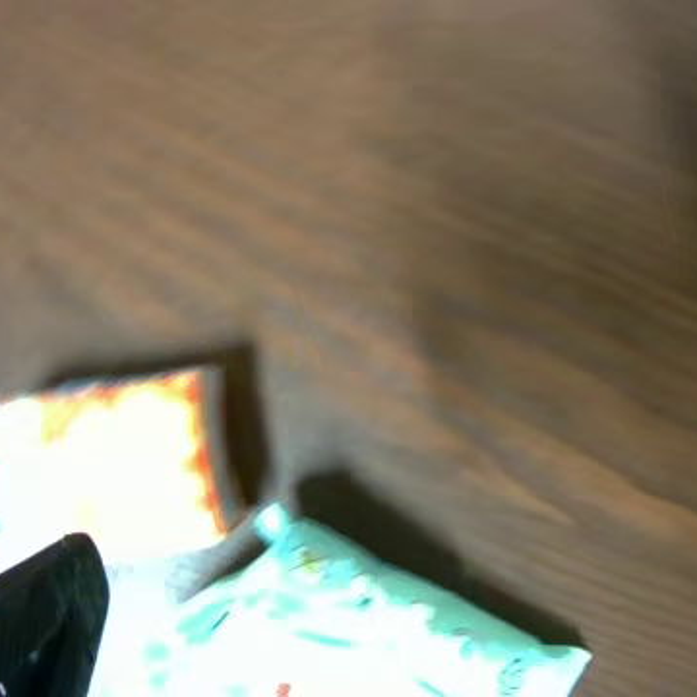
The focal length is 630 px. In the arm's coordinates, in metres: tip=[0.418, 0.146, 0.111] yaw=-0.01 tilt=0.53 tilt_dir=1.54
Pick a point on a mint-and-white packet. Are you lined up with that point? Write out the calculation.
Mint-and-white packet: at (372, 620)
Spot straight below the gripper: (402, 485)
Offset right in the image ≈ -0.009 m
Offset up in the image ≈ -0.037 m
Image right, in the arm's axes = (cos(yaw), sin(yaw)) = (cos(-0.01), sin(-0.01)) = (1.000, -0.010)
Image up, in the arm's axes = (-sin(yaw), cos(yaw)) = (0.010, 1.000)
Move = offset right × image right + offset up × image up = -0.009 × (1.000, -0.010) + (-0.037) × (0.010, 1.000) = (-0.009, -0.037) m
New position = tip + move = (0.418, 0.146) + (-0.009, -0.037) = (0.409, 0.109) m
Distance to move = √((-0.009)² + (-0.037)²) = 0.038 m
Lined up (within 0.02 m)? 0.038 ≥ 0.02, so no
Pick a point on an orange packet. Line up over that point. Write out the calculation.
Orange packet: at (103, 455)
Spot straight below the gripper: (402, 485)
Offset right in the image ≈ -0.087 m
Offset up in the image ≈ 0.012 m
Image right, in the arm's axes = (cos(yaw), sin(yaw)) = (cos(-0.01), sin(-0.01)) = (1.000, -0.010)
Image up, in the arm's axes = (-sin(yaw), cos(yaw)) = (0.010, 1.000)
Move = offset right × image right + offset up × image up = -0.087 × (1.000, -0.010) + 0.012 × (0.010, 1.000) = (-0.087, 0.013) m
New position = tip + move = (0.418, 0.146) + (-0.087, 0.013) = (0.331, 0.159) m
Distance to move = √((-0.087)² + 0.013²) = 0.088 m
Lined up before the move (within 0.02 m)? 0.088 ≥ 0.02, so no
